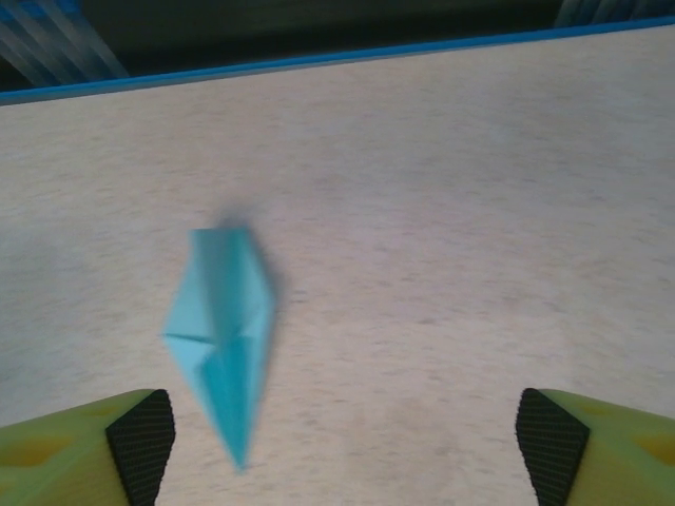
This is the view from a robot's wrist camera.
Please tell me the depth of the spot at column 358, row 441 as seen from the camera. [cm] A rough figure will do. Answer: 31
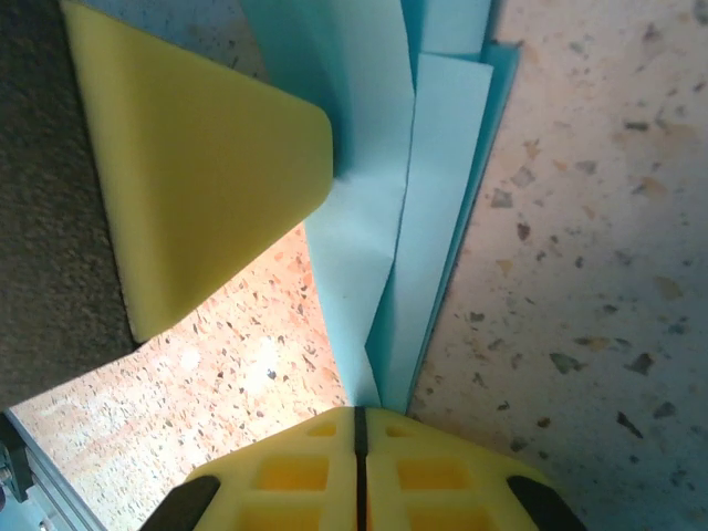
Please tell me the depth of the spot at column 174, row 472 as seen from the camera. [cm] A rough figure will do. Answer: 17
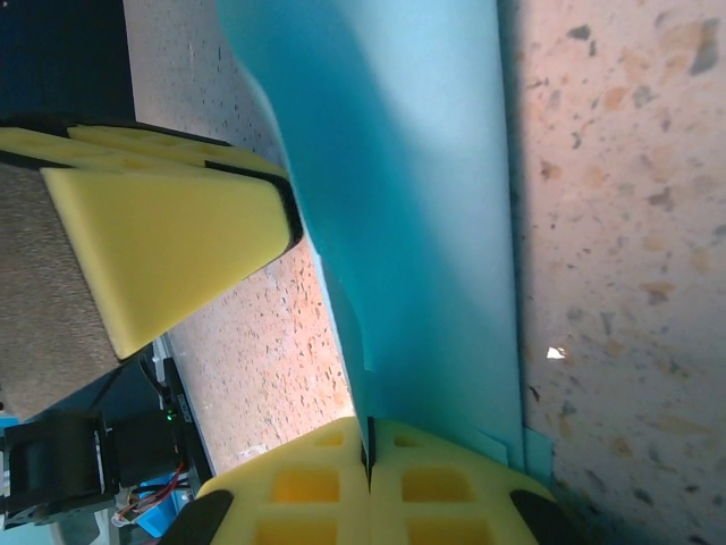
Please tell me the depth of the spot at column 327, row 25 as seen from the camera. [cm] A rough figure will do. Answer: 9
